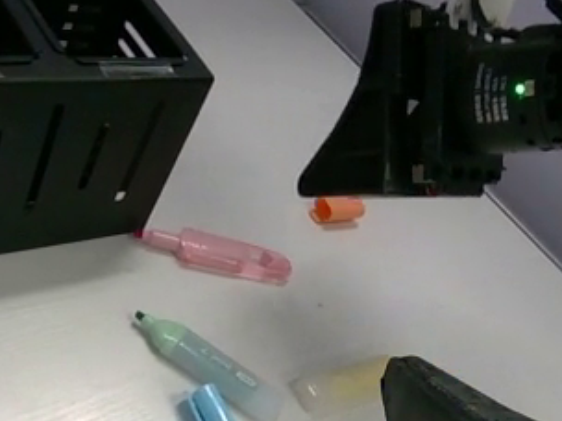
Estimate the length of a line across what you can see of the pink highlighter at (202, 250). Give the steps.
Actual size: about 11.5 cm
Edges: (135, 233), (291, 273)
Size in pixels = sqrt((291 - 135)^2 + (273 - 233)^2) = 161 px
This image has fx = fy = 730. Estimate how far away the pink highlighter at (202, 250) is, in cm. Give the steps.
Depth = focal length * actual size / size in pixels = 730 * 11.5 / 161 = 52.1 cm
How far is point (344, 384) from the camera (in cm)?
46.4
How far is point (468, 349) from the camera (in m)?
0.552
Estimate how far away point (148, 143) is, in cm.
42.3
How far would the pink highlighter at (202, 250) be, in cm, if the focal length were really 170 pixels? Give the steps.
Depth = focal length * actual size / size in pixels = 170 * 11.5 / 161 = 12.1 cm
